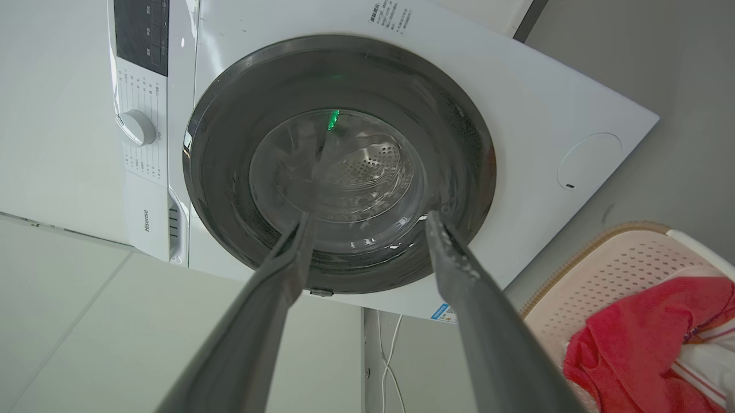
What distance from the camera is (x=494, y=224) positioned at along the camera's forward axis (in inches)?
22.15

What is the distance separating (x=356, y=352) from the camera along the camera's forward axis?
4.503 ft

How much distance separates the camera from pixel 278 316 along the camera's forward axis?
0.257 feet

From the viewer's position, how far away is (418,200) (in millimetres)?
523

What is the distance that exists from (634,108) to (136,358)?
1.699m

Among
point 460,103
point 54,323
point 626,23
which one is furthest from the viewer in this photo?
point 54,323

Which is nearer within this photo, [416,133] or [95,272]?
[416,133]

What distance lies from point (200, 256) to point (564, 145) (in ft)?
2.374

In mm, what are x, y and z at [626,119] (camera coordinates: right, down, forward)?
(432, -138, 447)

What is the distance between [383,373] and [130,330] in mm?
1112

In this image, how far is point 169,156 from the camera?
0.473 metres

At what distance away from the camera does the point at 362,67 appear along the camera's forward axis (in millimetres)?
343

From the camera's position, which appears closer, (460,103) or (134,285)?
(460,103)

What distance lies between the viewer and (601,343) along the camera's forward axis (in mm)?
420

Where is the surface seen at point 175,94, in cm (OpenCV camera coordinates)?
(-28.8, -16.4, 42.1)

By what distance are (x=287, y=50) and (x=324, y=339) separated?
134.3cm

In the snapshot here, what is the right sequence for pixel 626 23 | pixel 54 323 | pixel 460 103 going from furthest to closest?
pixel 54 323 → pixel 626 23 → pixel 460 103

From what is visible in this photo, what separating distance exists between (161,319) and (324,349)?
0.741m

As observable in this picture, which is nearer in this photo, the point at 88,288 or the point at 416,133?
the point at 416,133

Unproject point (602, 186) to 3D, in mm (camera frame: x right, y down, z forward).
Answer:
(473, -32, 548)

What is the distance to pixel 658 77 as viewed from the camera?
1.605 feet

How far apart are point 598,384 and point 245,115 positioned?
66.1 centimetres

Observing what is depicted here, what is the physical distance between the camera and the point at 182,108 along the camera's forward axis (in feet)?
1.408
